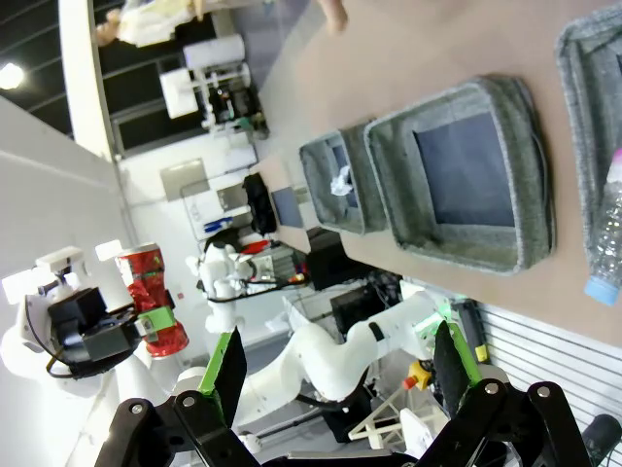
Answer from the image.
Q1. Can you tell how far the spot at (x=305, y=333) is from the camera?
A1. 0.922 m.

Q2. From the camera's point of view, which is nearer: the spot at (x=351, y=301) or the spot at (x=286, y=104)?
A2. The spot at (x=351, y=301).

Q3. If you stretched a string from the spot at (x=198, y=184) straight to the spot at (x=351, y=301), how long would it be?
A3. 3.549 m.

